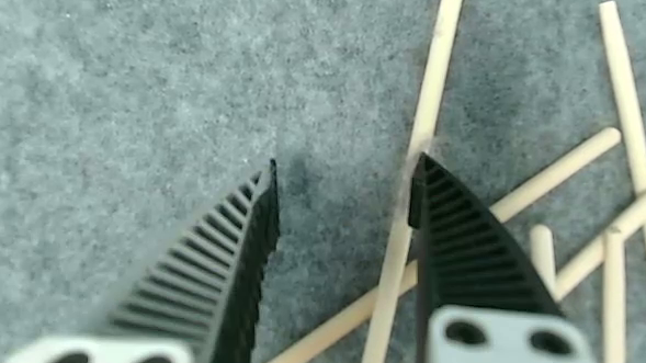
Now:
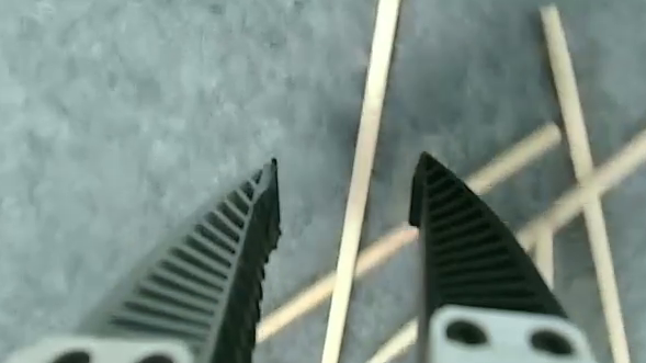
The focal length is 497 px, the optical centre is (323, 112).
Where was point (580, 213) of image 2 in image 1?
[642, 236]
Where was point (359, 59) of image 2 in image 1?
[421, 35]
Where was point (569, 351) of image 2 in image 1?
on the gripper
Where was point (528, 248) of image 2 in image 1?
[588, 279]
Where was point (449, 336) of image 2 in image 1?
on the gripper
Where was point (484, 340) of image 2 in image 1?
on the gripper
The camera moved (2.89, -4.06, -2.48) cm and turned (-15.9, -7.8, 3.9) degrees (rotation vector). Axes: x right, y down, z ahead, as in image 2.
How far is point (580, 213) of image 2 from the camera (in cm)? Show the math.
Match in image 1: (642, 236)
Lens distortion: small
Corrected for the turn = (642, 236) rotated by (15.9, 7.8, -3.9) degrees = (741, 75)
Shift in x = 741 - 580 = 161 px
Pixels from centre = 741 - 323 = 418 px
Depth = (focal length · move right - pixels from centre · move ahead) / shift = (497 · 2.89 - 418 · (-2.48)) / 161 = (1436.33 - (-1036.64)) / 161 = 2472.97 / 161 = 15.4 cm
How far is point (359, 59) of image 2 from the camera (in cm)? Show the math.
Match in image 1: (421, 35)
Lens distortion: small
Corrected for the turn = (421, 35) rotated by (15.9, 7.8, -3.9) degrees = (495, -133)
Shift in y = -133 - 59 = -192 px
Pixels from centre = -133 - 112 = -245 px
Depth = (focal length · move down - pixels from centre · move ahead) / shift = (497 · (-4.06) - (-245) · (-2.48)) / (-192) = (-2017.82 - 607.6) / (-192) = -2625.42 / (-192) = 13.7 cm
